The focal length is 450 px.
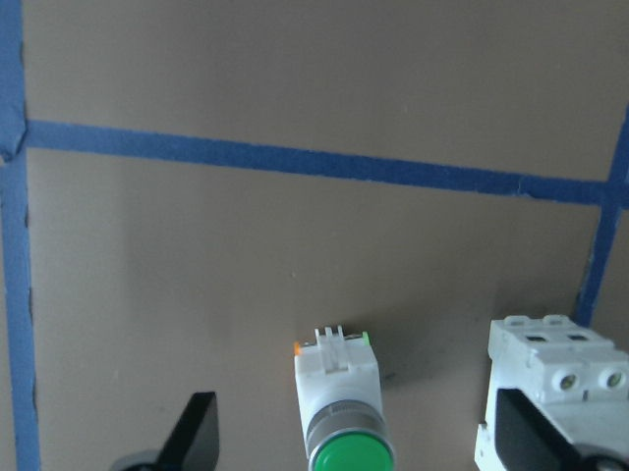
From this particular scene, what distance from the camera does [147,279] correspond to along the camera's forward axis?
0.590ft

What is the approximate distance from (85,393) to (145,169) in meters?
0.099

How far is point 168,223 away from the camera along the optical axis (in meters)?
0.175

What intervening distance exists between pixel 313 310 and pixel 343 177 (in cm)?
5.7

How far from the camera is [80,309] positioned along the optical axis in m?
0.181

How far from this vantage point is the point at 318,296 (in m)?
0.188

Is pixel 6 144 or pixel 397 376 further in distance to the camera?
pixel 397 376

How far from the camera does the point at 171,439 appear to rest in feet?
0.380

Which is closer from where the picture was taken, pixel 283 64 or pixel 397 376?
pixel 283 64

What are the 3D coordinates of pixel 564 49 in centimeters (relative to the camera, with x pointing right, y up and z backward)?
(9.3, 7.0, -17.3)

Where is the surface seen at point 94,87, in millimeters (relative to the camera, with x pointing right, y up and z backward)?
(-80, 52, -161)

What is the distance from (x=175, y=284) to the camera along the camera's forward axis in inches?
7.14

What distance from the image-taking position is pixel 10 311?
178 mm

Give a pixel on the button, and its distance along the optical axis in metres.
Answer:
[339, 407], 0.147 metres

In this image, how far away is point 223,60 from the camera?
0.163m

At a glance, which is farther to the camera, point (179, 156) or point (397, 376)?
point (397, 376)

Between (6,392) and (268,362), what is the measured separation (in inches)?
4.28

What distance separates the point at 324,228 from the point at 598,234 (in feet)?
0.383
